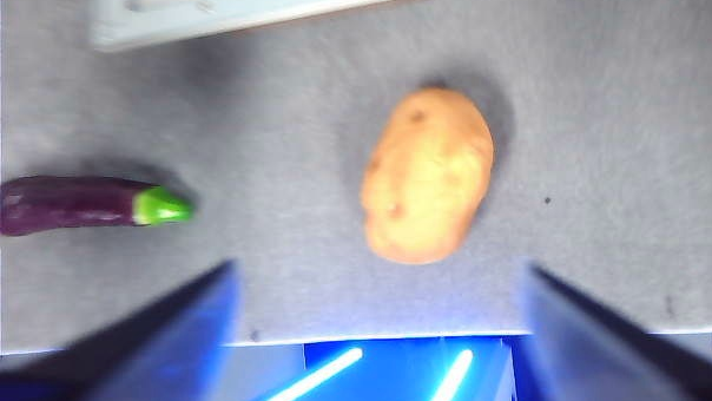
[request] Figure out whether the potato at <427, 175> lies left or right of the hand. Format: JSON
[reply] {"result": "right"}
